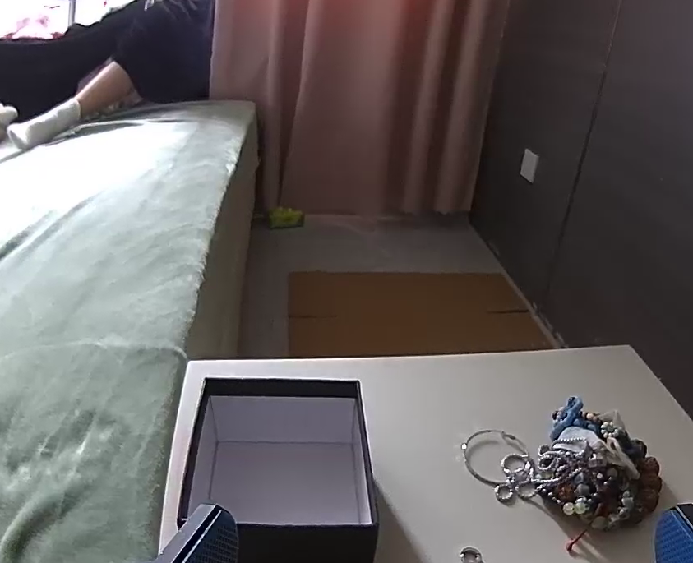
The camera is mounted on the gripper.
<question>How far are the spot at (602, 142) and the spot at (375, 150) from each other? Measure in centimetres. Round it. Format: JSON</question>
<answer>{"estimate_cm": 80}</answer>
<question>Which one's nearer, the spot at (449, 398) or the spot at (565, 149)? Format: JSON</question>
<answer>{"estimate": "spot at (449, 398)"}</answer>
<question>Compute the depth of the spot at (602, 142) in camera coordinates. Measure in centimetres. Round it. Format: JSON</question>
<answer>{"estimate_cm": 105}</answer>
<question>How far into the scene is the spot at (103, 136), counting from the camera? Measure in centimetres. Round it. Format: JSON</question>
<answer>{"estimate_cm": 119}</answer>
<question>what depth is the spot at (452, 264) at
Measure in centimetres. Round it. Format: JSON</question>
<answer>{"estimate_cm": 160}</answer>
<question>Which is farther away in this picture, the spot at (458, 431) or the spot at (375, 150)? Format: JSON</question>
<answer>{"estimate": "spot at (375, 150)"}</answer>
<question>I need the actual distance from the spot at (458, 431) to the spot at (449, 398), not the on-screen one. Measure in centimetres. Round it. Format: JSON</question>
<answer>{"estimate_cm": 4}</answer>
